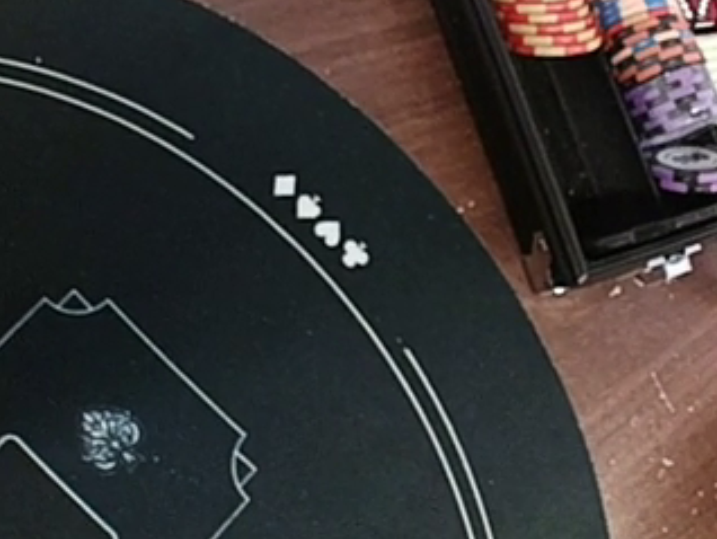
Checking: how far is the round black mat near 402,395 from my camera right now? I need it in centimeters. A rough figure will do. Digits only. Answer: 24
Find the distance between the point at 582,519 and the camera. I need it in centimeters. A rough figure will do. Digits only. Answer: 25
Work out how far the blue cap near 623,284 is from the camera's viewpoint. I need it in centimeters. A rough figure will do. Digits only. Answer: blue cap not visible
